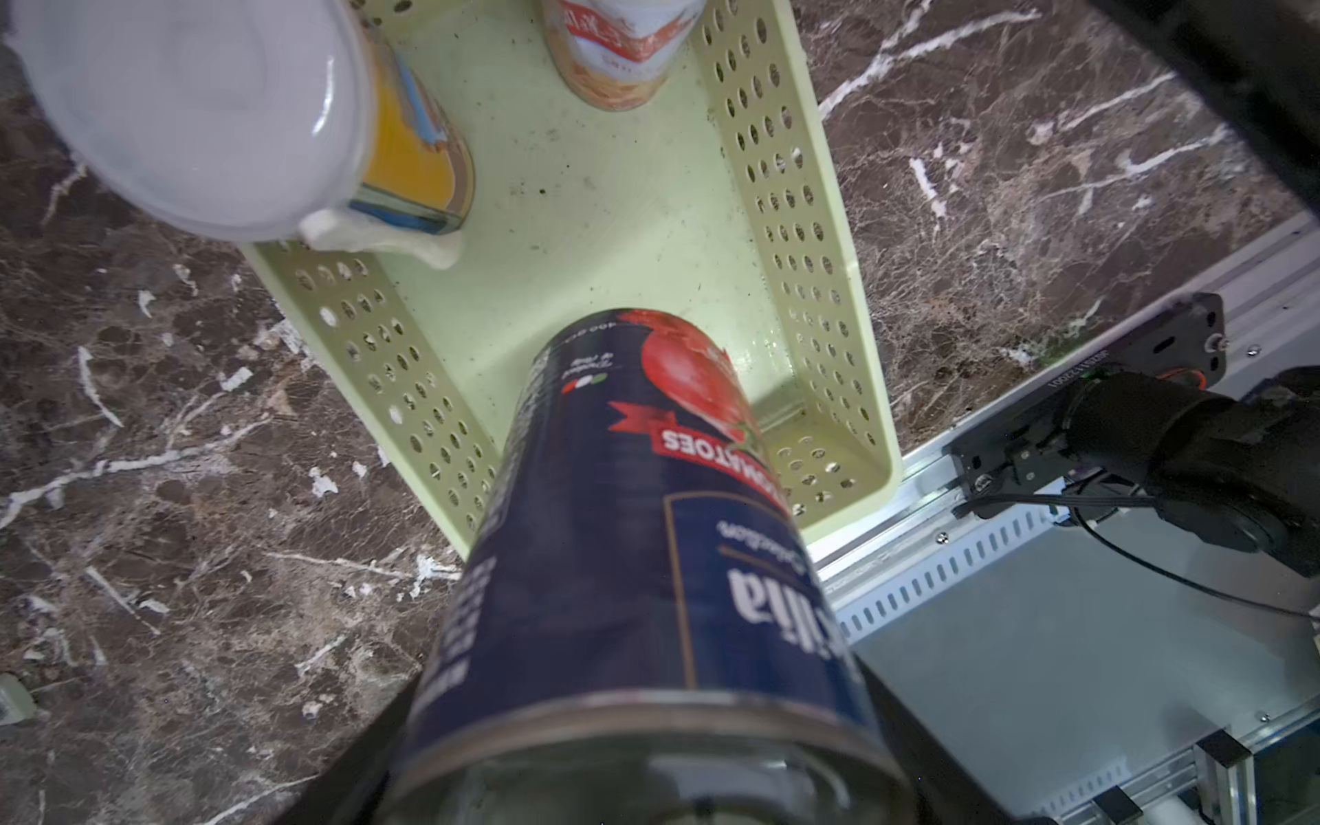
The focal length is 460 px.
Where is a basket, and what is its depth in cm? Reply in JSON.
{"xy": [676, 204], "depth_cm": 25.3}
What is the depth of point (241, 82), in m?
0.100
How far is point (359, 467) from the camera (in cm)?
27.8
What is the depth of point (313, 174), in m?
0.107
